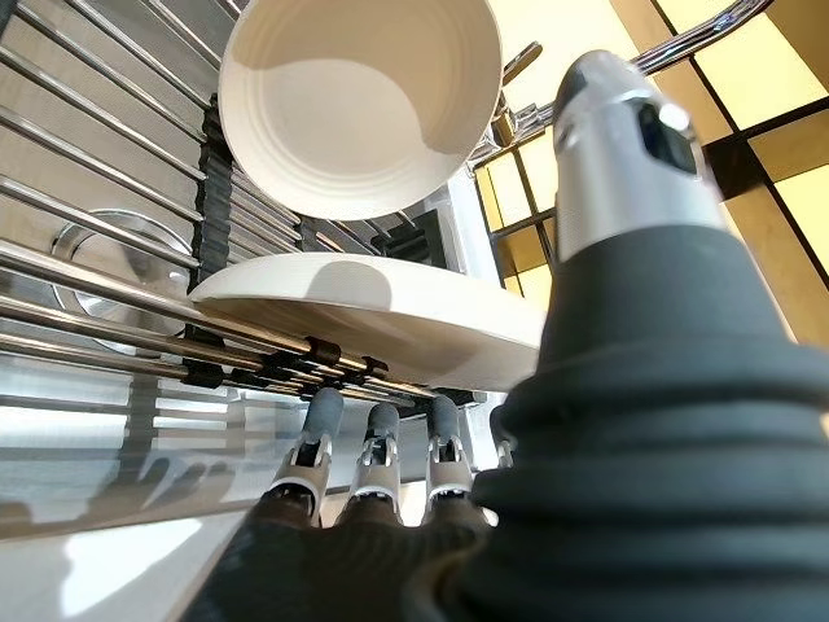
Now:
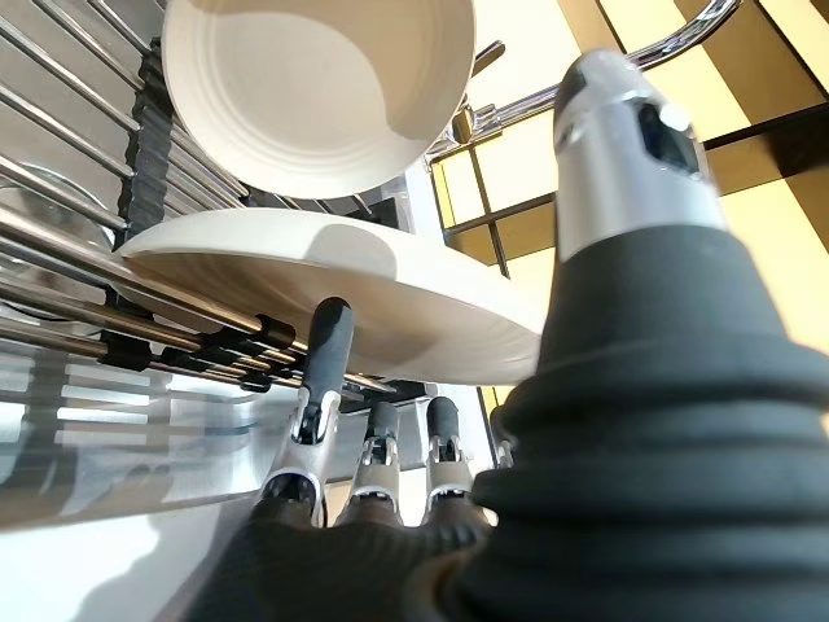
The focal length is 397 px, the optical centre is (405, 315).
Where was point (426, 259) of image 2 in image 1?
[437, 290]
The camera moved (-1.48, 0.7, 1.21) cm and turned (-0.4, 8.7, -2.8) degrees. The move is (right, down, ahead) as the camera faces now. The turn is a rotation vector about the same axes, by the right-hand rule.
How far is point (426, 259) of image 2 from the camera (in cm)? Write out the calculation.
In image 1: (437, 290)
Lens distortion: small
Corrected for the turn = (437, 290) rotated by (0.4, -8.7, 2.8) degrees = (378, 287)
Shift in x = 378 − 426 = -48 px
Pixels from centre = 378 − 405 = -27 px
Depth = (focal length × move right − pixels from centre × move ahead) / shift = (397 × (-1.48) − (-27) × 1.21) / (-48) = (-587.56 − (-32.67)) / (-48) = -554.89 / (-48) = 11.6 cm
